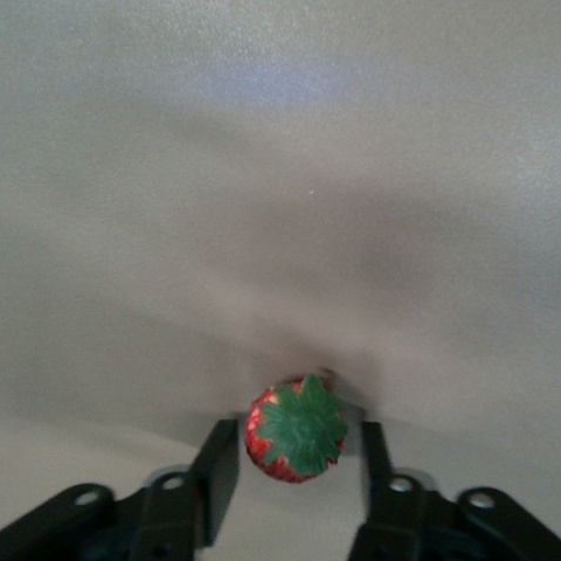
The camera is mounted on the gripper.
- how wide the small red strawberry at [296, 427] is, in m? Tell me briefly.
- The breadth of the small red strawberry at [296, 427] is about 0.03 m.
